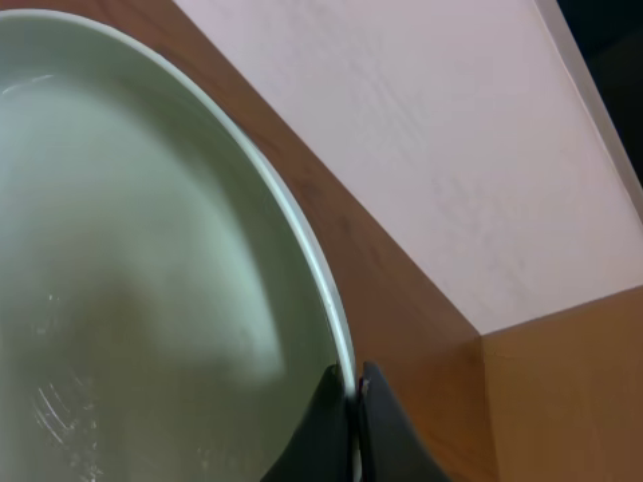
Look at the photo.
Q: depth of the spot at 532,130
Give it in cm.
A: Depth: 61.4 centimetres.
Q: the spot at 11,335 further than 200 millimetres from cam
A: No.
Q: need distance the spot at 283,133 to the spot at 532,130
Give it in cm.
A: Around 36.5 centimetres.
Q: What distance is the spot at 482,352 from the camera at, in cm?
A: 87.1 centimetres, roughly.
